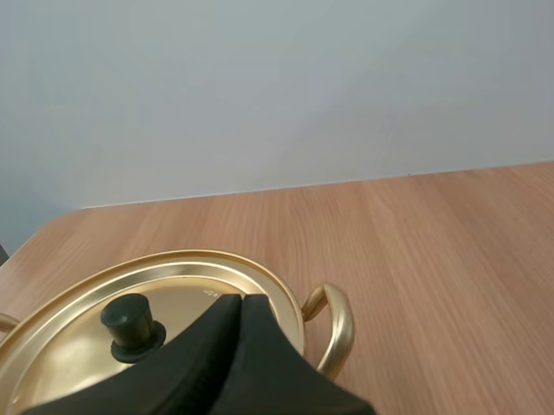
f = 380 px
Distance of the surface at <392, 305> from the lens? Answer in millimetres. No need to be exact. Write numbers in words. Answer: two hundred ninety-six millimetres
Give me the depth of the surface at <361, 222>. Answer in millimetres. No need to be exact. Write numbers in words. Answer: four hundred three millimetres
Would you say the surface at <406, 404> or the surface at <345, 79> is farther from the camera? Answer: the surface at <345, 79>
